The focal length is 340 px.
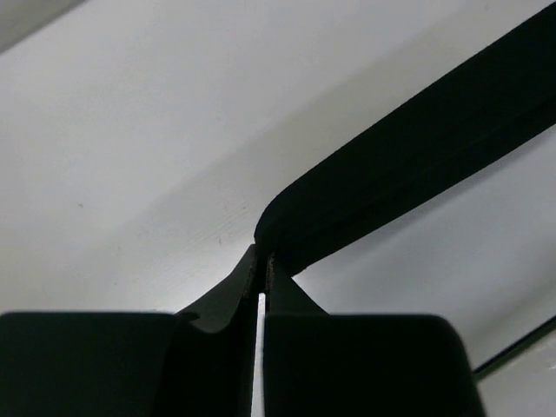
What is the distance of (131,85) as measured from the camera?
1.568ft

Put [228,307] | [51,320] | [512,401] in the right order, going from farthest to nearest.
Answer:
[512,401] → [228,307] → [51,320]

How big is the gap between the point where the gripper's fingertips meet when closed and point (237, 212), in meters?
0.279

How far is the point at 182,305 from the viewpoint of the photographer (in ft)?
1.339

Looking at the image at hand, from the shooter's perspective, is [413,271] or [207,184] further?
[207,184]

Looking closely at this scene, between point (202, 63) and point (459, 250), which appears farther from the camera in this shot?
point (202, 63)

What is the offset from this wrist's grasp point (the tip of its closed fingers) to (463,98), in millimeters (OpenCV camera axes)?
(93, -70, 9)

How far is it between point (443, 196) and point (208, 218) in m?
0.285

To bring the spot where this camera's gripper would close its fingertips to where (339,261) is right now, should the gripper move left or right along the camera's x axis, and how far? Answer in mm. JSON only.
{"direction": "right", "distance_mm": 78}

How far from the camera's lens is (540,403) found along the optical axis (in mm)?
346

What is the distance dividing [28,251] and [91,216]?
95 mm

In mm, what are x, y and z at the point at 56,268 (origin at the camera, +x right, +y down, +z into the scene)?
(-285, 72, 434)

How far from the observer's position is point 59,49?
504mm

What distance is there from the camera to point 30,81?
19.57 inches

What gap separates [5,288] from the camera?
0.435m

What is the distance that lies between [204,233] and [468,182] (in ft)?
1.065

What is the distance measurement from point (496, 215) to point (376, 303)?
17.4 centimetres

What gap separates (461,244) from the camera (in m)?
0.390

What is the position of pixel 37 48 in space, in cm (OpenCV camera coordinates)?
(-36.2, -24.6, 50.8)

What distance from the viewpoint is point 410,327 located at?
0.033m

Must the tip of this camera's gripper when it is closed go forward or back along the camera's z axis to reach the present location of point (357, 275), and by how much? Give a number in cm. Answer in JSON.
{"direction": "forward", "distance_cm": 24.6}

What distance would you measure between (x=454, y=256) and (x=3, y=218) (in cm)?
57.8

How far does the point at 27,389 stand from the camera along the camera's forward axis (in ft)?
0.100

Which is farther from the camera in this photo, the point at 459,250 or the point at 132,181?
the point at 132,181

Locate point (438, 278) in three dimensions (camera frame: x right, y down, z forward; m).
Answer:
(0.182, 0.076, 0.385)

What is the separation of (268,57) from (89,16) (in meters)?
0.289

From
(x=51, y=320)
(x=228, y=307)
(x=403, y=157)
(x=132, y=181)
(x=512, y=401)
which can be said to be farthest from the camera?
(x=132, y=181)
